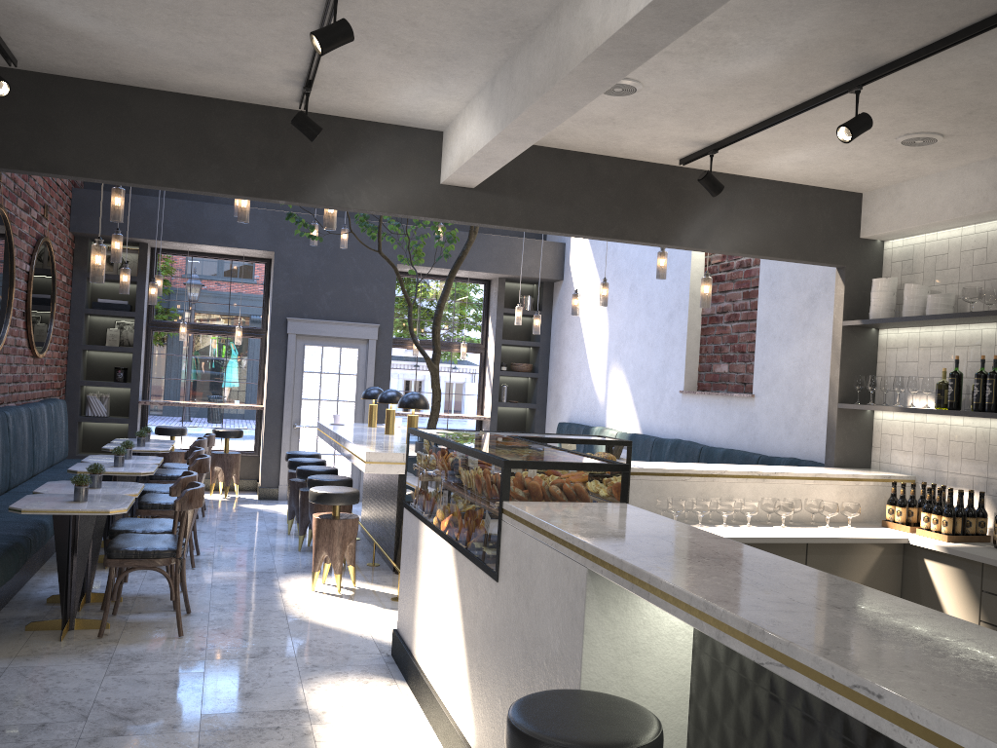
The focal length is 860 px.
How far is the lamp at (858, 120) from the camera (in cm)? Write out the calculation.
Edge pixels: (860, 89), (838, 138)
True span ≈ 23.6 cm
Apparent span = √((860 − 838)² + (138 − 89)²) = 54 px
Distance from the camera = focal length × true span / apparent span = 860 × 23.6 / 54 = 375.9 cm
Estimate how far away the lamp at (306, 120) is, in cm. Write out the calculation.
Edge pixels: (304, 93), (318, 134)
True span ≈ 21.4 cm
Apparent span = √((318 − 304)² + (134 − 93)²) = 43 px
Distance from the camera = focal length × true span / apparent span = 860 × 21.4 / 43 = 428.0 cm
